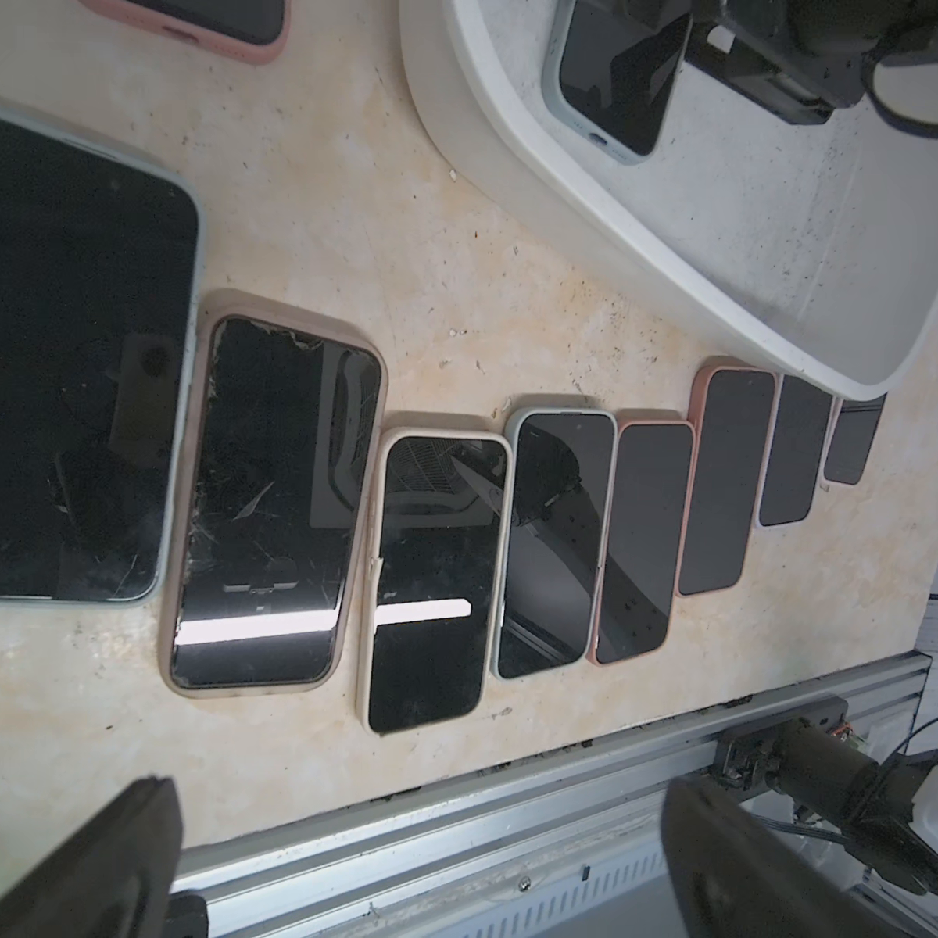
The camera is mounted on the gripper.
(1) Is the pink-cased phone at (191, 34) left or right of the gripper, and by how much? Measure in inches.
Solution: left by 2.8 inches
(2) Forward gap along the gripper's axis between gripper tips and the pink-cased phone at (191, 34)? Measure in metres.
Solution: ~0.166 metres
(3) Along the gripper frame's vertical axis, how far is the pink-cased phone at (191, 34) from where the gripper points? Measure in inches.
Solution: up by 5.5 inches
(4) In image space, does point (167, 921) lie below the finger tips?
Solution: yes
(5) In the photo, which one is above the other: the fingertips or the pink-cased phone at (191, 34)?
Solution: the pink-cased phone at (191, 34)
